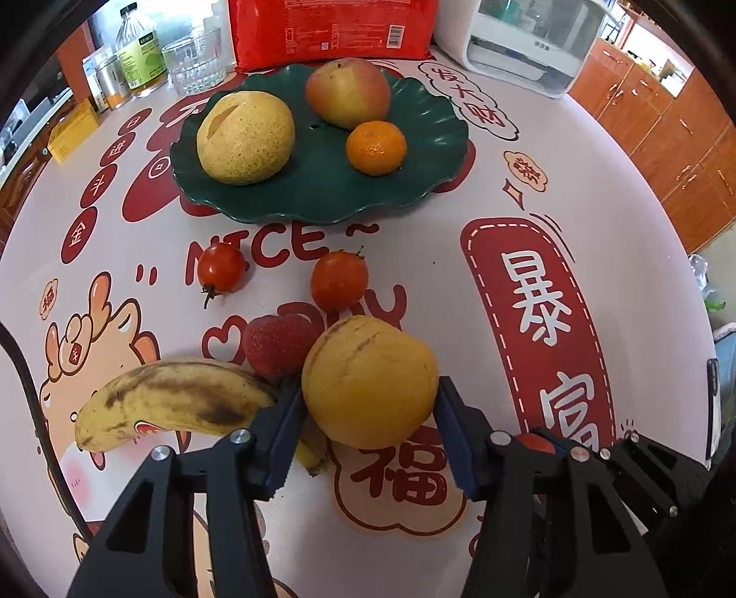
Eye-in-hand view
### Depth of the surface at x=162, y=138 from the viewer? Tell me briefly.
Approximately 7.8 inches.

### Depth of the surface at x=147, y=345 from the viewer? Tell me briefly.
Approximately 5.1 inches.

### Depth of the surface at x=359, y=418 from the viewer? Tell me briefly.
Approximately 3.7 inches.

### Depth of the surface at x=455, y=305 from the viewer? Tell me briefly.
Approximately 6.2 inches.

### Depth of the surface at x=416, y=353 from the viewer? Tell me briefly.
Approximately 4.0 inches.

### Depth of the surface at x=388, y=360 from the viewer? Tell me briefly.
Approximately 3.7 inches.

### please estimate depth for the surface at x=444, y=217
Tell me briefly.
About 7.0 inches.

